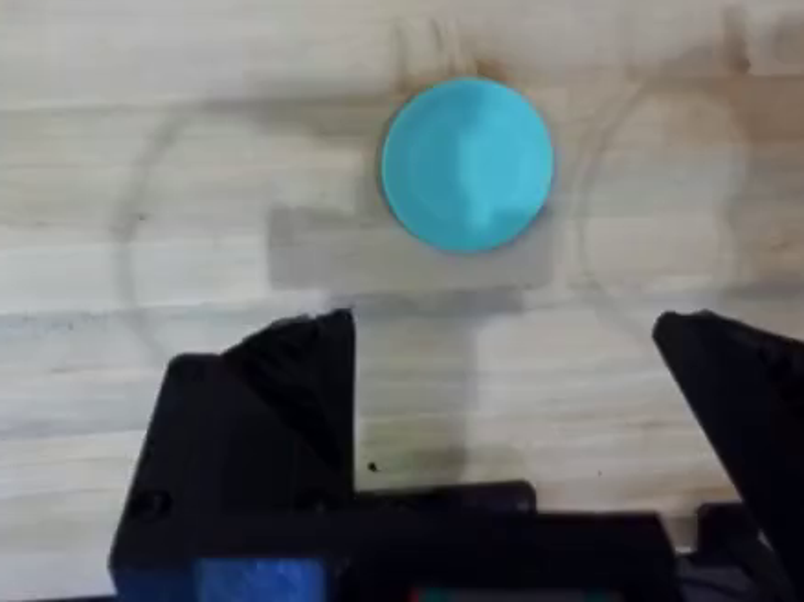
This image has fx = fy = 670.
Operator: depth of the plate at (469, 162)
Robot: 45.0 cm
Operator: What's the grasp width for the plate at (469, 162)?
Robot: 11.7 cm
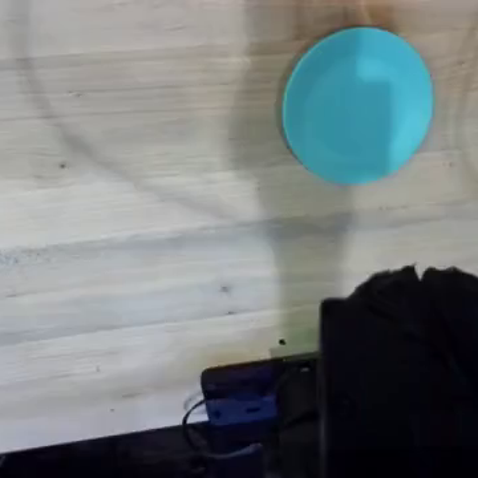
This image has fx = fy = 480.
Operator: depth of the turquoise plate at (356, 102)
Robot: 36.2 cm
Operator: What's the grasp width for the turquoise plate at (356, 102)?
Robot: 11.5 cm
